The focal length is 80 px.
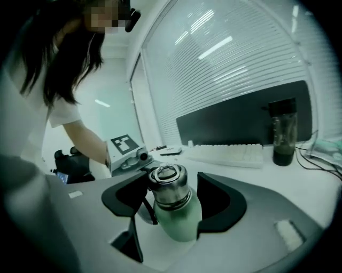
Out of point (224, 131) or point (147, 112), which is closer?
point (224, 131)

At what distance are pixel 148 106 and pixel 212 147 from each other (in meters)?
1.739

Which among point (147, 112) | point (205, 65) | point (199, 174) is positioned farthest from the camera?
point (147, 112)

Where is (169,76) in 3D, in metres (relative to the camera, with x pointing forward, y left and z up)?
(0.615, 0.012, 0.505)

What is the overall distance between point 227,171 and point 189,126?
0.384 metres

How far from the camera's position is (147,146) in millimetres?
1762

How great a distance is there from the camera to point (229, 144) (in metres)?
0.364

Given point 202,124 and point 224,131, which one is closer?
point 224,131

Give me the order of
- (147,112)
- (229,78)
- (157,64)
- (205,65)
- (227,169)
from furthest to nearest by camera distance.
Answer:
(147,112), (157,64), (205,65), (229,78), (227,169)

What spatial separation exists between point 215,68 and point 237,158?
1.502 feet

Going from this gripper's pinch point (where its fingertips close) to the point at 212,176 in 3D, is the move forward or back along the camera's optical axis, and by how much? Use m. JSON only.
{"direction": "back", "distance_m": 0.038}

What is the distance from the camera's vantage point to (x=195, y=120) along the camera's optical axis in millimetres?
500

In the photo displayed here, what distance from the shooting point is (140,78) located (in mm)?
1499

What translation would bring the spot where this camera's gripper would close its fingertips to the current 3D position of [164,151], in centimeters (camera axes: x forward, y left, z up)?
(47.9, 4.3, -7.3)

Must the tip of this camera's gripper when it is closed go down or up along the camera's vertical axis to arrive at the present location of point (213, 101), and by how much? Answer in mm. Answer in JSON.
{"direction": "up", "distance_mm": 239}

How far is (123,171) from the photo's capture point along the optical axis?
0.460 feet

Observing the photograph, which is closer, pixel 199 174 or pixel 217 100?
pixel 199 174

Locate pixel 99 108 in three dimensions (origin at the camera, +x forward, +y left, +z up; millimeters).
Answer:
(1309, 1500, 526)

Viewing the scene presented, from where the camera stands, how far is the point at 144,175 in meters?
0.083

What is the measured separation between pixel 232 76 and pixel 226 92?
0.297 ft

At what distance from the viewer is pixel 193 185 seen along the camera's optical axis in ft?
0.715

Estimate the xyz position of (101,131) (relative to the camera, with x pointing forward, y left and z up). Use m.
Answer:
(1.332, 1.413, 0.045)

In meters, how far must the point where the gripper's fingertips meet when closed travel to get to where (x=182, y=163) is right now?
0.302

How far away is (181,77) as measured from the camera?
0.532 meters

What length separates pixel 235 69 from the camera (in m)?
0.266

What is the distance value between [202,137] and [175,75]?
0.529 m

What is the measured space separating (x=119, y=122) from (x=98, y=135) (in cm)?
52.1
